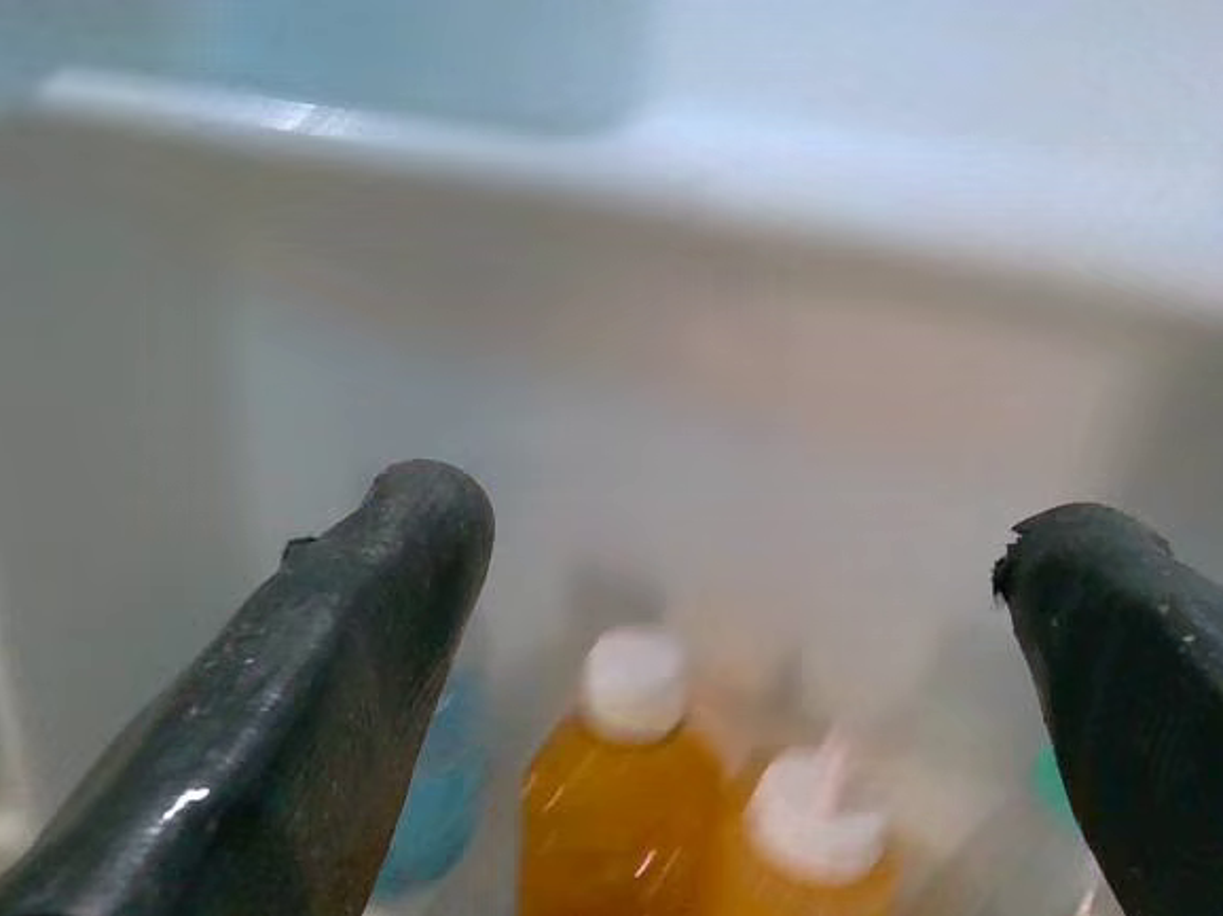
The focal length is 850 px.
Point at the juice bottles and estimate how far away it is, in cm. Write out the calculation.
Location: (614, 813)
Edge pixels: (521, 800), (721, 832)
Span in the image = √((721 - 521)² + (832 - 800)²) = 203 px
True span ≈ 5.9 cm
Distance = focal length · true span / span in the image = 850 · 5.9 / 203 = 24.7 cm
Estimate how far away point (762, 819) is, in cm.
23.7
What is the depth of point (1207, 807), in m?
0.066
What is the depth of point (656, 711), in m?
0.239
